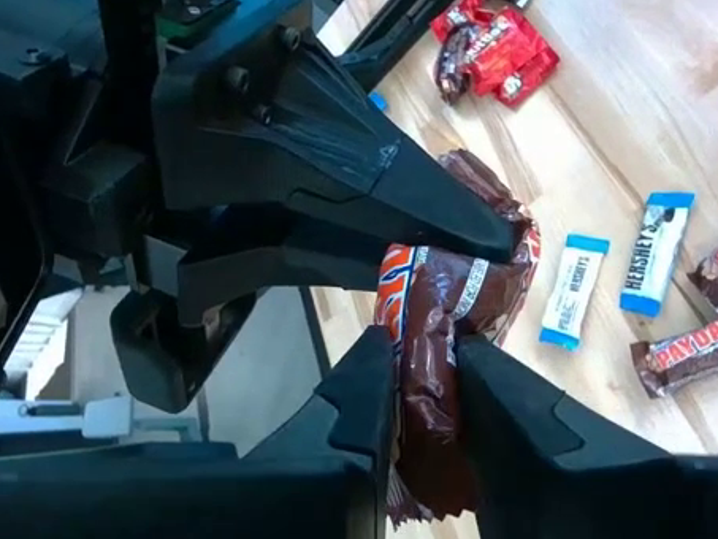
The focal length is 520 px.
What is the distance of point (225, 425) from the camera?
2390 millimetres

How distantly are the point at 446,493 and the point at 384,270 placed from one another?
4.8cm

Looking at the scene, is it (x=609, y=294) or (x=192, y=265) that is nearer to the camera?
(x=192, y=265)

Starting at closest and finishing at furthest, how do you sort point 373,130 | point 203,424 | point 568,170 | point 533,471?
point 533,471
point 373,130
point 568,170
point 203,424

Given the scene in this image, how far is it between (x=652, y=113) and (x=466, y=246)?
37.7 cm

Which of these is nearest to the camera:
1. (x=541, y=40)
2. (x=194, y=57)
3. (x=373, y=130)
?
(x=194, y=57)

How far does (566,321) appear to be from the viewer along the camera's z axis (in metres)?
0.407

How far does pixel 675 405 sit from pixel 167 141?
0.382m

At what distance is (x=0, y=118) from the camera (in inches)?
4.11

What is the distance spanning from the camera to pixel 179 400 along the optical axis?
0.174 meters

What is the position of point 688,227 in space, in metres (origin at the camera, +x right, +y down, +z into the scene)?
(0.244, -0.031, 0.367)

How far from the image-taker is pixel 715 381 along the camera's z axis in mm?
337

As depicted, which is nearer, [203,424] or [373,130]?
[373,130]

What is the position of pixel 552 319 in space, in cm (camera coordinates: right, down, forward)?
(15.9, 4.1, 41.5)

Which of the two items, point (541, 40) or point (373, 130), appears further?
point (541, 40)

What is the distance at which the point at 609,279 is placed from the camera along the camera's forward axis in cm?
40.2

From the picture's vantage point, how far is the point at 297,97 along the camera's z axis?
12.5cm

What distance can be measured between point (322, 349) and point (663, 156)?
0.421 meters

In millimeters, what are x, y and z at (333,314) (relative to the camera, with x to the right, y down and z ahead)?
(-30, 55, 637)

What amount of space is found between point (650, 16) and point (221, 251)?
0.454 meters

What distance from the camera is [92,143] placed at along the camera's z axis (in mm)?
116

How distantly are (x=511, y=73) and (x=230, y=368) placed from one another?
219.0cm

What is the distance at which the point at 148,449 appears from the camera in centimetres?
152.1
